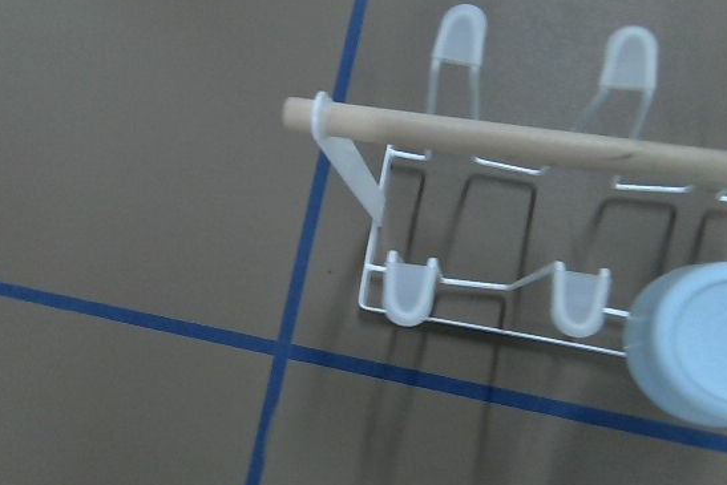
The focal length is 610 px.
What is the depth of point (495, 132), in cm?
22.9
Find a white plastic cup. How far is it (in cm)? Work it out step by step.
Position in the image: (711, 332)
Edges: (711, 263), (711, 425)
Span in pixels = 425 − 263 = 162 px
Real span ≈ 6.0 cm
Depth = focal length × real span / span in pixels = 610 × 6.0 / 162 = 22.6 cm
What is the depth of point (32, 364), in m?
0.435
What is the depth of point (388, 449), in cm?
38.5
